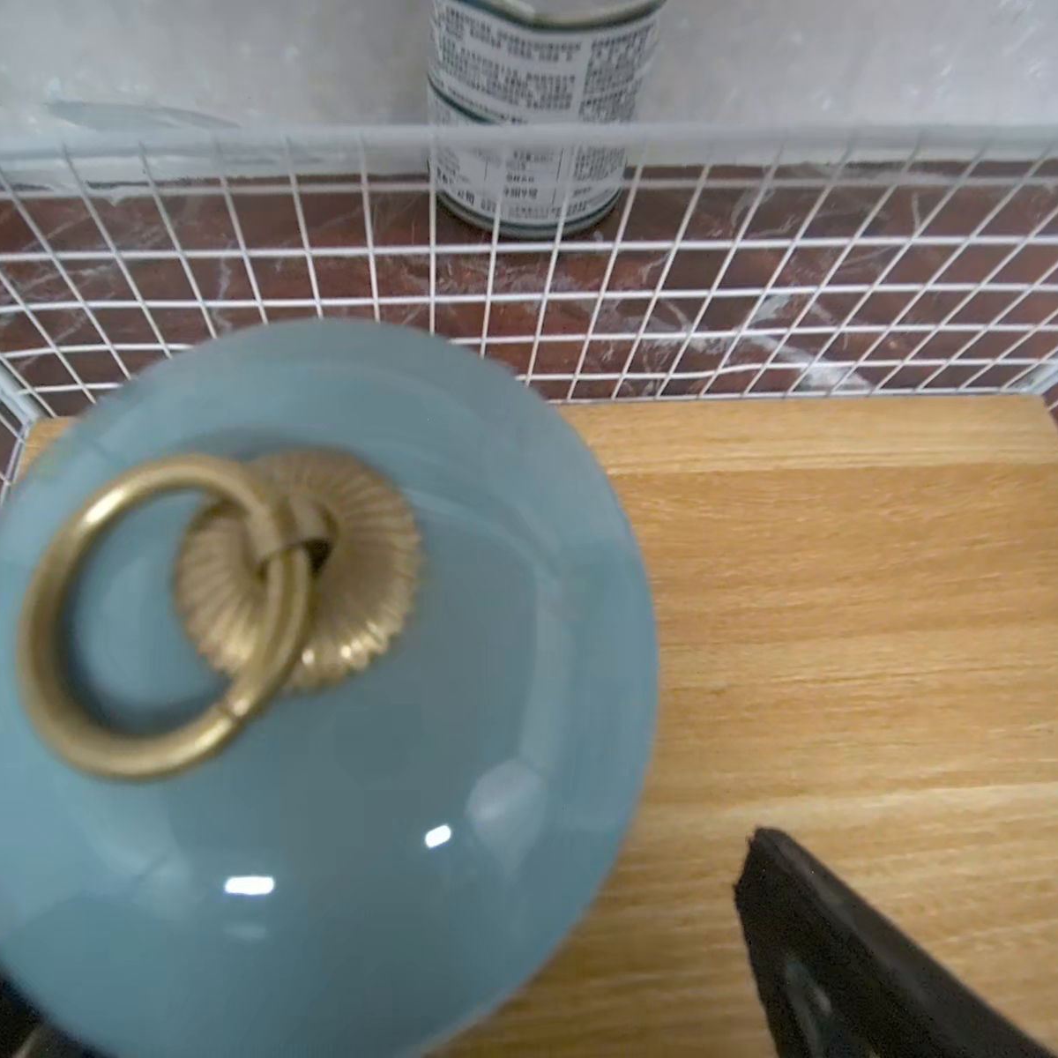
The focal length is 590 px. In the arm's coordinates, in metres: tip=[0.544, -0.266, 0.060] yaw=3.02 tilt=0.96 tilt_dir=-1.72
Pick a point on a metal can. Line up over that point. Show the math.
Metal can: pixel (528, 63)
Spot straight below the gripper: (439, 861)
Offset right in the image: about 0.023 m
Offset up in the image: about 0.185 m
Image right, in the arm's axes = (cos(yaw), sin(yaw)) = (cos(3.02), sin(3.02)) = (-0.993, 0.121)
Image up, in the arm's axes = (-sin(yaw), cos(yaw)) = (-0.121, -0.993)
Move = offset right * image right + offset up * image up = 0.023 * (-0.993, 0.121) + 0.185 * (-0.121, -0.993) = (-0.045, -0.181) m
New position = tip + move = (0.544, -0.266) + (-0.045, -0.181) = (0.499, -0.447) m
Distance to move = sqrt((-0.045)^2 + (-0.181)^2) = 0.187 m
Lined up already (within 0.02 m)? 0.187 >= 0.02, so no
